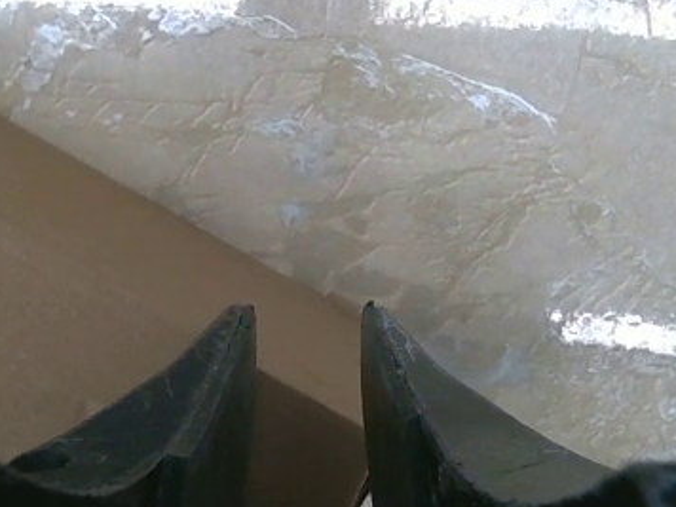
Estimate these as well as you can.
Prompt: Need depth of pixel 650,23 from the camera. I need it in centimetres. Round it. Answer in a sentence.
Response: From the viewpoint of this photo, pixel 650,23 is 21 cm away.

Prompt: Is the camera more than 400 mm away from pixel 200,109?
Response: No

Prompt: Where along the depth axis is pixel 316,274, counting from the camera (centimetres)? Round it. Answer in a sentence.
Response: Measured from the camera, pixel 316,274 is 24 cm away.

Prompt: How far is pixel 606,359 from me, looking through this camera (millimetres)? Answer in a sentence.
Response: The distance between the lens and pixel 606,359 is 232 mm.

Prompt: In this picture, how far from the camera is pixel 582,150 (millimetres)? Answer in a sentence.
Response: Relative to the camera, pixel 582,150 sits at a depth of 223 mm.

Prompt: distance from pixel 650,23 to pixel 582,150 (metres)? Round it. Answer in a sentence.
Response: A straight line from pixel 650,23 to pixel 582,150 would be 0.04 m long.

